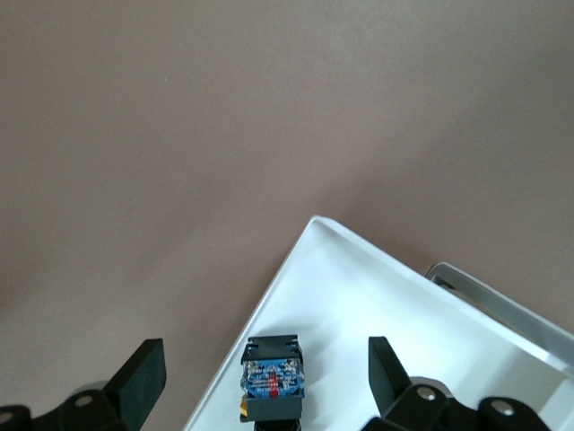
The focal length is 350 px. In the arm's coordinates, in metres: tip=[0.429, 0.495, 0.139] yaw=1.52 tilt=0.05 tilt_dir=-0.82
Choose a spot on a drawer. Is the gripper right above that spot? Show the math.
Drawer: pixel (377, 297)
Where the gripper would land: (275, 295)
Offset right in the image ≈ 0.066 m
Offset up in the image ≈ -0.002 m
Image right, in the arm's axes = (cos(yaw), sin(yaw)) = (cos(1.52), sin(1.52)) = (0.051, 0.999)
Image up, in the arm's axes = (-sin(yaw), cos(yaw)) = (-0.999, 0.051)
Move = offset right · image right + offset up · image up = 0.066 · (0.051, 0.999) + (-0.002) · (-0.999, 0.051) = (0.005, 0.066) m
Goal = tip + move = (0.429, 0.495) + (0.005, 0.066) = (0.434, 0.561) m
Length of the move = √(0.005² + 0.066²) = 0.066 m
Lined up (within 0.02 m)? 0.066 ≥ 0.02, so no
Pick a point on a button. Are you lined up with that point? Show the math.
Button: pixel (273, 378)
Where the gripper would land: (275, 295)
Offset right in the image ≈ 0.001 m
Offset up in the image ≈ -0.039 m
Image right, in the arm's axes = (cos(yaw), sin(yaw)) = (cos(1.52), sin(1.52)) = (0.051, 0.999)
Image up, in the arm's axes = (-sin(yaw), cos(yaw)) = (-0.999, 0.051)
Move = offset right · image right + offset up · image up = 0.001 · (0.051, 0.999) + (-0.039) · (-0.999, 0.051) = (0.039, -0.001) m
Goal = tip + move = (0.429, 0.495) + (0.039, -0.001) = (0.468, 0.494) m
Length of the move = √(0.039² + (-0.001)²) = 0.039 m
Lined up (within 0.02 m)? 0.039 ≥ 0.02, so no
